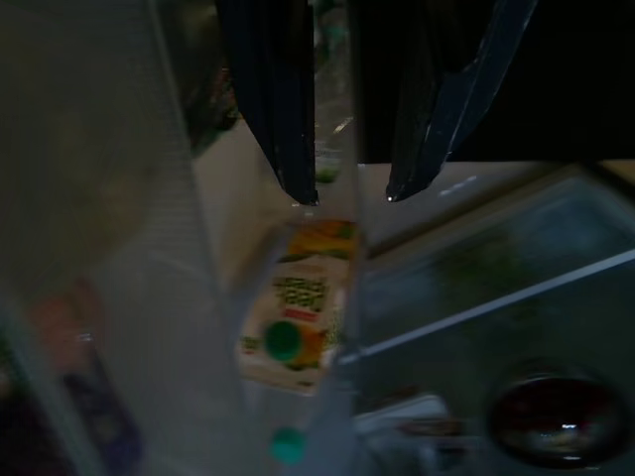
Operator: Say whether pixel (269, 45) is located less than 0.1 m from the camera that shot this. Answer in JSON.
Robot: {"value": true}
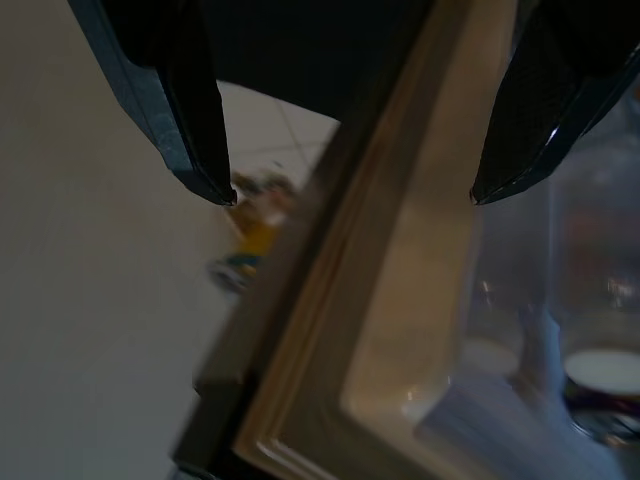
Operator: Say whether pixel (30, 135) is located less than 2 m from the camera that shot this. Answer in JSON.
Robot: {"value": true}
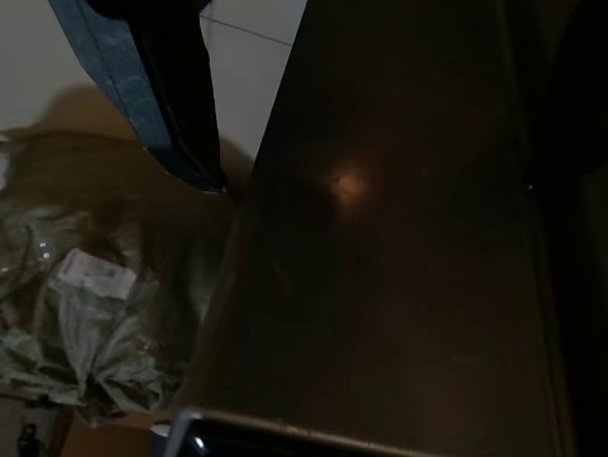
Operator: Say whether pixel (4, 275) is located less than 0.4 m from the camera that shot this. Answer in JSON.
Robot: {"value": false}
